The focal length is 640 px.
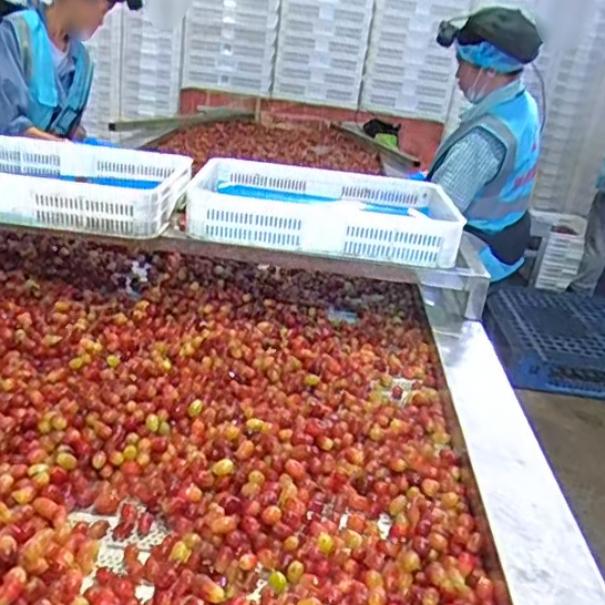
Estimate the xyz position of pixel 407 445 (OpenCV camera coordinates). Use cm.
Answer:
(17.2, 23.6, 104.5)

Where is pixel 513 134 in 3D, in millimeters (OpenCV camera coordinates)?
(600, -477, 1811)

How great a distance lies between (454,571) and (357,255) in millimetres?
771

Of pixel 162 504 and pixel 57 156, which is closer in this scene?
pixel 162 504

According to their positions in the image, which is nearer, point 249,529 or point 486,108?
point 249,529

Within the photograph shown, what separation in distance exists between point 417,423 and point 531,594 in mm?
444

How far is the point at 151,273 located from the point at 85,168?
35.8cm

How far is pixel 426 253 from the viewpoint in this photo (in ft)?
4.573

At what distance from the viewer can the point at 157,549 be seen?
76.9 cm

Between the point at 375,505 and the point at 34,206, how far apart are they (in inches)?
37.18

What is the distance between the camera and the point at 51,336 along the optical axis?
1205 millimetres

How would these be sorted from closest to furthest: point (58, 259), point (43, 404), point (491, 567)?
point (491, 567)
point (43, 404)
point (58, 259)

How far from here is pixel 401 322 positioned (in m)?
1.529

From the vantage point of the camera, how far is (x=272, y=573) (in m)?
0.752

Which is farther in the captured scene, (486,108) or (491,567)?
(486,108)

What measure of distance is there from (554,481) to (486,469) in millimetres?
106

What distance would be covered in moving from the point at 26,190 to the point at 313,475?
2.872 feet

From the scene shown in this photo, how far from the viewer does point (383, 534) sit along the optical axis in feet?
2.750

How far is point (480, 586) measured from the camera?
755 millimetres

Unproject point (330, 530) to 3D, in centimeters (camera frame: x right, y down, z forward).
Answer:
(3.7, 29.6, 82.8)

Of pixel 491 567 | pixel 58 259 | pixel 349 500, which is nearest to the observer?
pixel 491 567

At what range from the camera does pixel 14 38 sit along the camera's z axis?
1.983 metres

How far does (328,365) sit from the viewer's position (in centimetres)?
127.3
